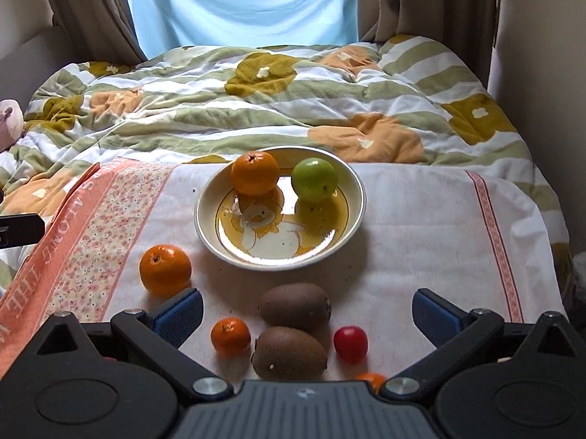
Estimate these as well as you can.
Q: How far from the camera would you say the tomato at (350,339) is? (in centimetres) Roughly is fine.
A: 27 cm
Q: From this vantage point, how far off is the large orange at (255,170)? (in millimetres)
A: 391 mm
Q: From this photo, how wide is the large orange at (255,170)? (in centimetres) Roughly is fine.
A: 6 cm
